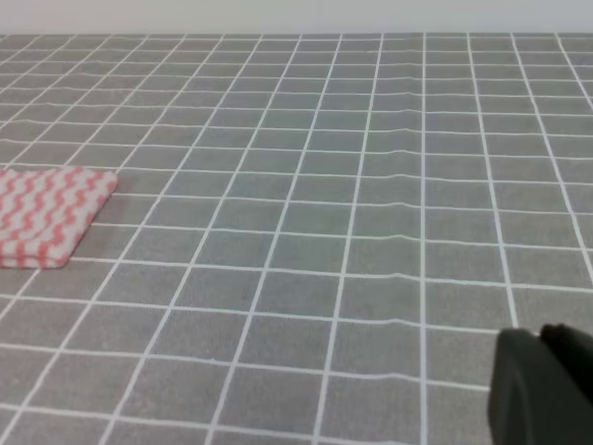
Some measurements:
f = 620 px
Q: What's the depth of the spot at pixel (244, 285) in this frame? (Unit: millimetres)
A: about 365 millimetres
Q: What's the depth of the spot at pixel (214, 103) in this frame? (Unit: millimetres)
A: about 584 millimetres
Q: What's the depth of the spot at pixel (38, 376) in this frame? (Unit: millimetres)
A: about 315 millimetres
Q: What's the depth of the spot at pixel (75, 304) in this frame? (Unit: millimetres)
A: about 359 millimetres
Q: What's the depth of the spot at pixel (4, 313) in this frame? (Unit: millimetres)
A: about 358 millimetres
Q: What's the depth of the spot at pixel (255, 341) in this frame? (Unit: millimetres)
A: about 326 millimetres
